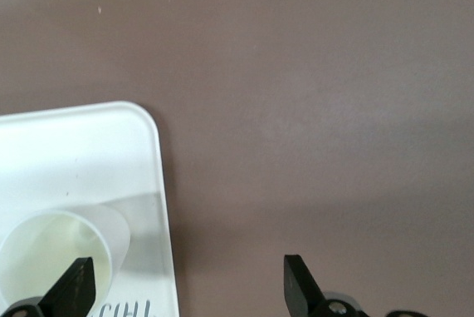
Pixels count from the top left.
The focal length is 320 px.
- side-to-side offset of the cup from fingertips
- Left 121 millimetres.
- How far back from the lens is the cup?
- 254 millimetres.
